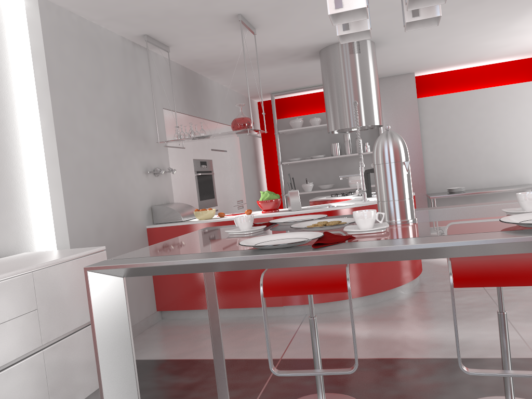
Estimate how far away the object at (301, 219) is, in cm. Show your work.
Endpoints: (269, 222), (327, 215)
True span ≈ 21.3 cm
Apparent span = sqrt((327 - 269)^2 + (222 - 215)^2) = 58 px
Focal length ≈ 460 px
Depth = focal length * true span / apparent span = 460 * 21.3 / 58 = 168.9 cm
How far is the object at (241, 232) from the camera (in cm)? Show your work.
Endpoints: (224, 231), (266, 227)
True span ≈ 13.9 cm
Apparent span = sqrt((266 - 224)^2 + (231 - 227)^2) = 42 px
Depth = focal length * true span / apparent span = 460 * 13.9 / 42 = 152.2 cm
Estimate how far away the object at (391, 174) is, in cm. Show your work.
Endpoints: (387, 125), (398, 223)
True span ≈ 29.2 cm
Apparent span = sqrt((398 - 387)^2 + (223 - 125)^2) = 99 px
Depth = focal length * true span / apparent span = 460 * 29.2 / 99 = 135.7 cm
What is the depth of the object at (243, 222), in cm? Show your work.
Endpoints: (233, 220), (253, 220)
True span ≈ 6.7 cm
Apparent span = 253 - 233 = 20 px
Depth = focal length * true span / apparent span = 460 * 6.7 / 20 = 154.1 cm
